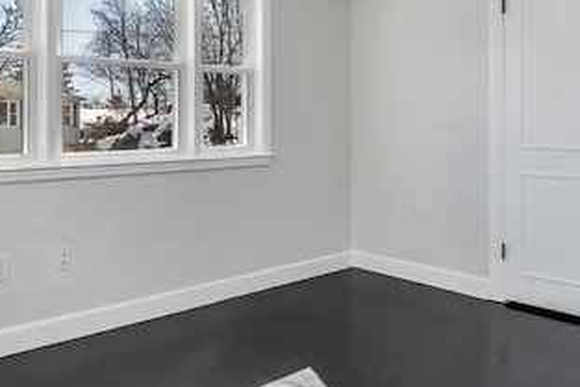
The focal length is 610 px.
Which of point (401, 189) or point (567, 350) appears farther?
point (401, 189)

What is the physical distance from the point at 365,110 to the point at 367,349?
215 cm

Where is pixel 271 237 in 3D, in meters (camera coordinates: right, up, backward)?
(-0.13, -0.31, -4.42)

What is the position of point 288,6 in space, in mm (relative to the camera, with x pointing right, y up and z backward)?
(-13, 1384, -4384)

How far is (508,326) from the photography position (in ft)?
11.8

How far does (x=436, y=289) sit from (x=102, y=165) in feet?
8.03

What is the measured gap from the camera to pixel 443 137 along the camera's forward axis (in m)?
4.33

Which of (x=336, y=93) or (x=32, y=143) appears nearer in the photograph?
(x=32, y=143)

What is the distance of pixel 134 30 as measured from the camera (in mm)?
3693

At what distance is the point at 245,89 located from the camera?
4316 mm

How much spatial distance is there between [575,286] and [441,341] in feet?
3.30

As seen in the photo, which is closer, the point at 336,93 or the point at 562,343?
the point at 562,343

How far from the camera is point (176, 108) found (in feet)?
12.9

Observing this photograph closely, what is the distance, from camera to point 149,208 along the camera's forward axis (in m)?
3.72

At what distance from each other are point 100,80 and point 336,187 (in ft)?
6.78

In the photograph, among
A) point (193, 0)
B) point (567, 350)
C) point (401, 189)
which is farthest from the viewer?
point (401, 189)

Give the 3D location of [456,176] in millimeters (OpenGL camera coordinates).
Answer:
(1182, 126, -4278)

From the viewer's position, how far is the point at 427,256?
4.51 meters

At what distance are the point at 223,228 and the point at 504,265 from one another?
189 cm

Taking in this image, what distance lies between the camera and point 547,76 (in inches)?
147

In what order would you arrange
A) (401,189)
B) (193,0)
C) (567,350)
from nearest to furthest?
1. (567,350)
2. (193,0)
3. (401,189)

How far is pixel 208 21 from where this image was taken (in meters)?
4.04

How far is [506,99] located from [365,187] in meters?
1.37
